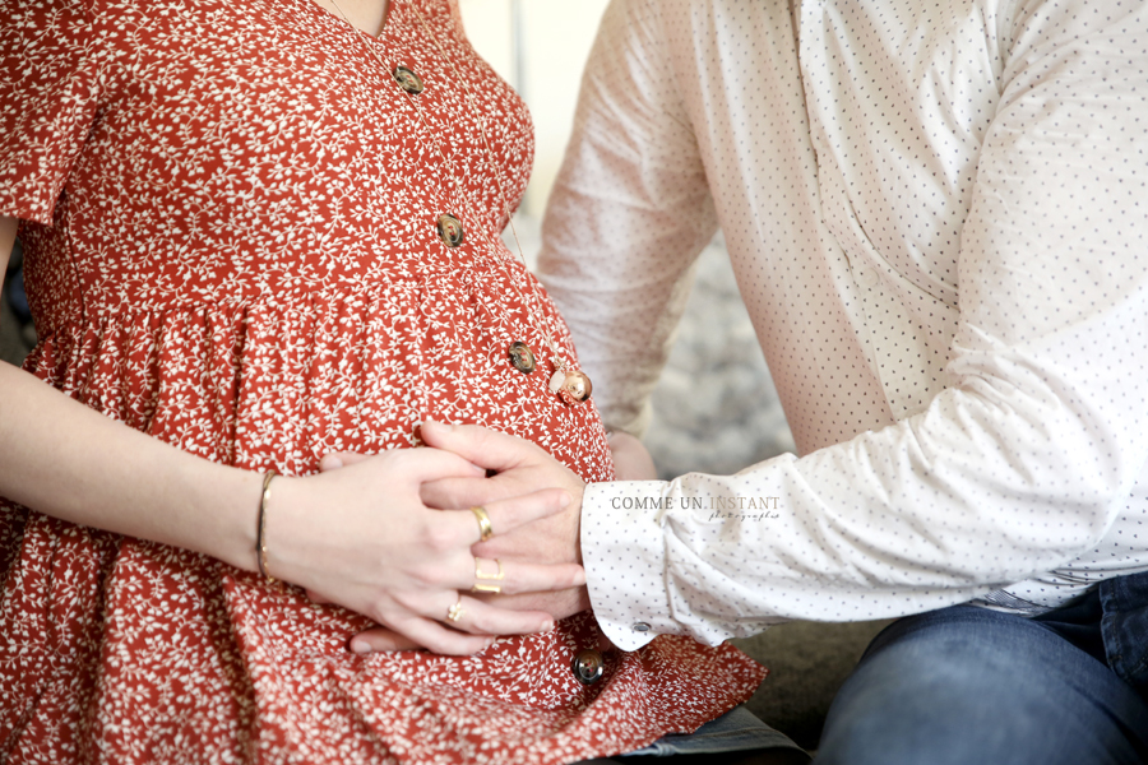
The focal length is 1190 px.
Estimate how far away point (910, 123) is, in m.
0.743
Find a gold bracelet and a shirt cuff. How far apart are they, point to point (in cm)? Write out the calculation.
Gold bracelet: pixel (263, 528), depth ~ 61.9 cm
Shirt cuff: pixel (626, 561), depth ~ 68.9 cm
Gap across the image ~ 19.4 cm
Depth gap = 68.9 - 61.9 = 7.0 cm
Straight-line distance = sqrt(gap across the image**2 + depth gap**2) = sqrt(19.4**2 + 7.0**2) = 20.6 cm
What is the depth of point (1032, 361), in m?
0.635
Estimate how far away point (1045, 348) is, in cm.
63.5
